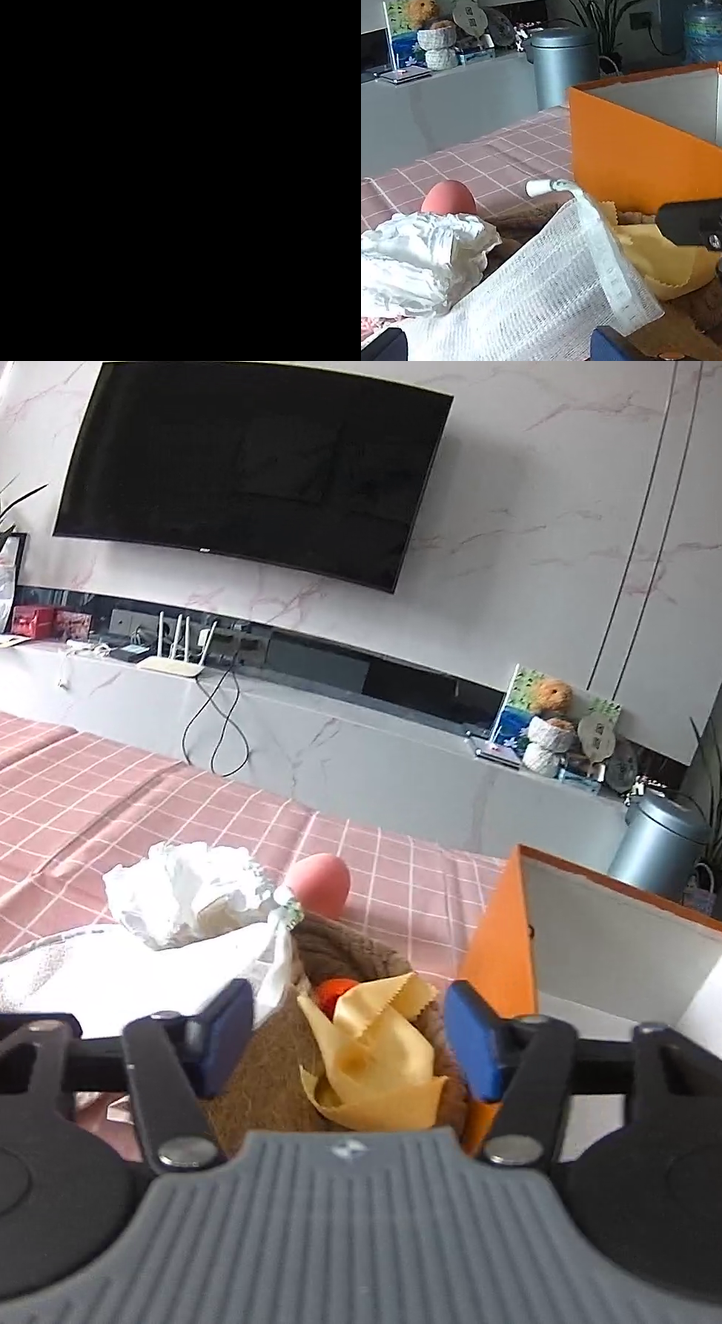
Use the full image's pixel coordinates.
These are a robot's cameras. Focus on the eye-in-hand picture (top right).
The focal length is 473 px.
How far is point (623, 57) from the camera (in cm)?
226.3
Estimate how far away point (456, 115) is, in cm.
168.1
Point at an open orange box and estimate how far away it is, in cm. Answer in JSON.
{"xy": [636, 144], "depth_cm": 35.2}
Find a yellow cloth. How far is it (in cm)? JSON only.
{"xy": [661, 258], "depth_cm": 27.3}
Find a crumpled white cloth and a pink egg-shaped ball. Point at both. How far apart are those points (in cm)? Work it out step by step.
Crumpled white cloth: pixel (415, 270), depth ≈ 28.8 cm
Pink egg-shaped ball: pixel (449, 198), depth ≈ 42.9 cm
Difference in the image plane ≈ 5.3 cm
Depth difference = 42.9 - 28.8 = 14.1 cm
Total distance = sqrt(difference in the image plane^2 + depth difference^2) = sqrt(5.3^2 + 14.1^2) = 15.1 cm
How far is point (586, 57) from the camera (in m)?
1.574
